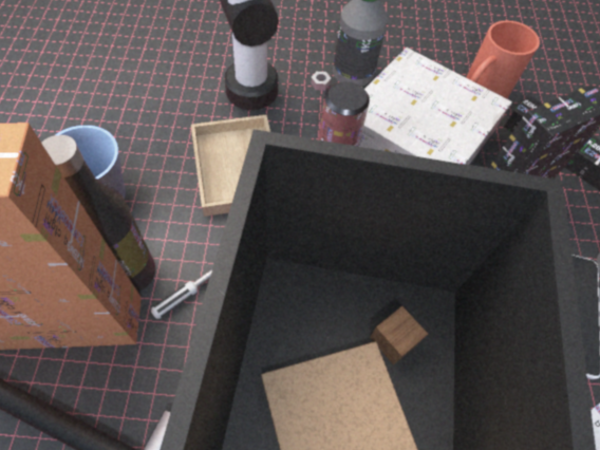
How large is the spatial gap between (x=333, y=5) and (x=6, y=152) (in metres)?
0.701

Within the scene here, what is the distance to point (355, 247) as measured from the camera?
0.525m

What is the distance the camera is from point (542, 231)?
38.4 centimetres

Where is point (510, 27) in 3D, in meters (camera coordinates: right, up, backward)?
(0.305, 0.285, -0.698)

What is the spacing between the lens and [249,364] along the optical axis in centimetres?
51.8

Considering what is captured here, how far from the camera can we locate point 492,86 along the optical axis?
27.89 inches

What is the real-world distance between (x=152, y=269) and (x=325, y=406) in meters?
0.253

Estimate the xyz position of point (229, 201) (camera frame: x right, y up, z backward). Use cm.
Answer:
(-9.0, 3.0, -60.1)

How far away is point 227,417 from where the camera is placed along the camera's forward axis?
1.553ft

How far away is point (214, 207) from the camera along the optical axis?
60.1cm

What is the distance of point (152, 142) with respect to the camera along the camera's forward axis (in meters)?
0.670

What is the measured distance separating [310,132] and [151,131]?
23.0 centimetres

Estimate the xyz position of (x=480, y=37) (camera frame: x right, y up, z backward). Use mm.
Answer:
(307, 319, -821)

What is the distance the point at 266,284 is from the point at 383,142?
241 millimetres

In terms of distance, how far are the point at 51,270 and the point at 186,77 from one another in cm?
46.8

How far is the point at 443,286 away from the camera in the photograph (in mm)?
570

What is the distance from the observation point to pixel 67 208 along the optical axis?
1.139ft
